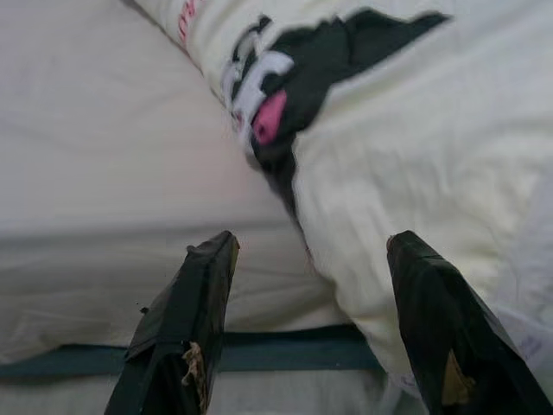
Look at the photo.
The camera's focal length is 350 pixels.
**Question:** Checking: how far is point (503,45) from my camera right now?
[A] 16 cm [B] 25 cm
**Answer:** A

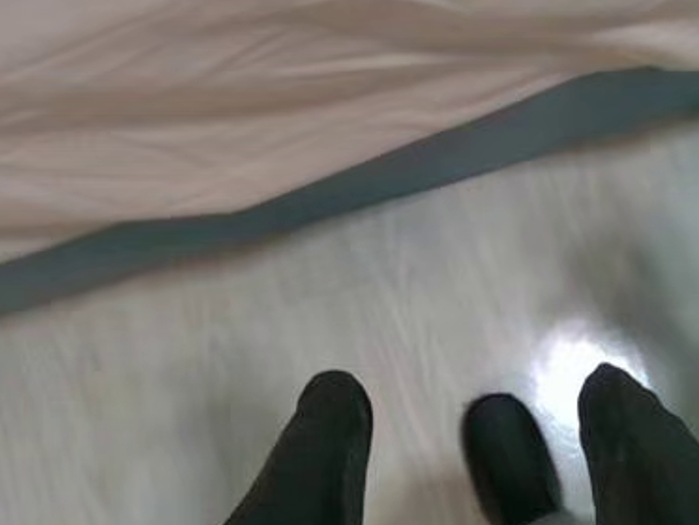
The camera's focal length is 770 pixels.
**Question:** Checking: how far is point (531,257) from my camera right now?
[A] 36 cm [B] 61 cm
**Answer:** B

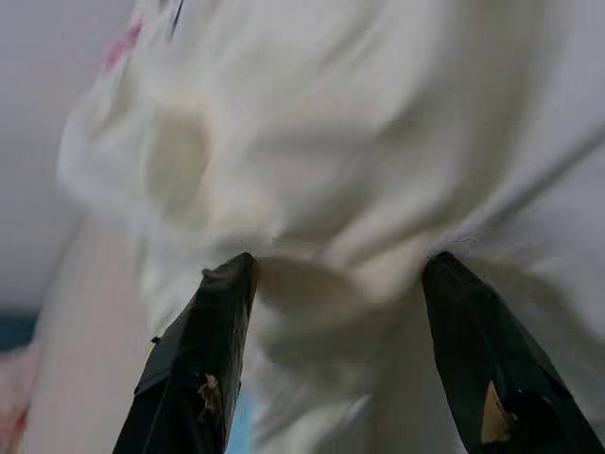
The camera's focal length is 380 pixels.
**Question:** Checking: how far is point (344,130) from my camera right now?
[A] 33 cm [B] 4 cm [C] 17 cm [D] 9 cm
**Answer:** D

